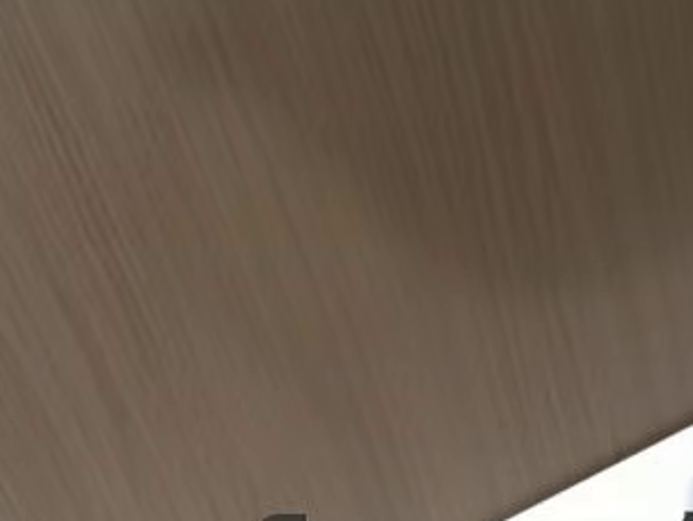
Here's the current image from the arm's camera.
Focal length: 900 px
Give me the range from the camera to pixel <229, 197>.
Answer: 36.0cm
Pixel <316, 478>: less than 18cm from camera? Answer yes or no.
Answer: No
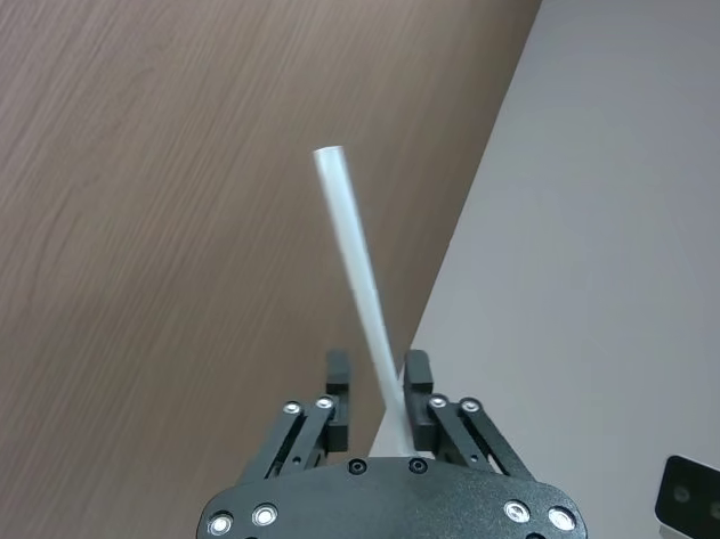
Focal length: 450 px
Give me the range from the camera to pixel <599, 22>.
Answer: 86.2cm
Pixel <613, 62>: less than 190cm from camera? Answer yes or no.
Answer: Yes
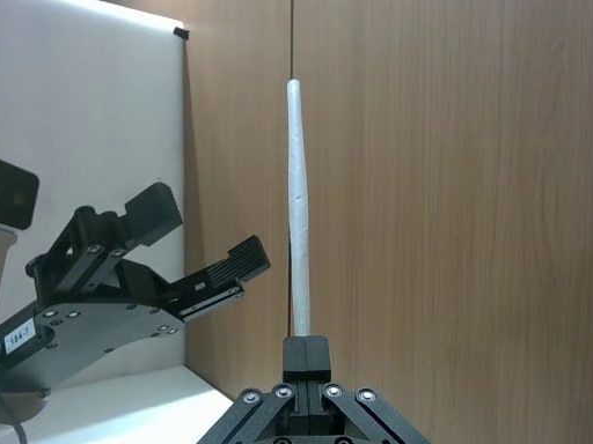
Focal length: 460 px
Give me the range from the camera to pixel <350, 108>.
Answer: 52.5cm
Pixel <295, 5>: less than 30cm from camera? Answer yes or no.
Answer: No
